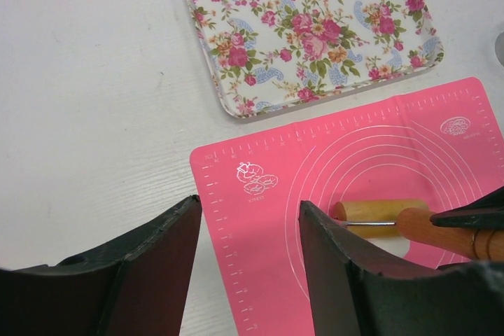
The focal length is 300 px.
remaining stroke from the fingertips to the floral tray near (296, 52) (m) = 0.260
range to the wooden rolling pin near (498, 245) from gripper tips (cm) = 14.6
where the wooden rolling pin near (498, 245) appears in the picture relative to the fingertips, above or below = below
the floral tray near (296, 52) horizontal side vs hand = right
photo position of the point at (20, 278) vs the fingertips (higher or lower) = lower
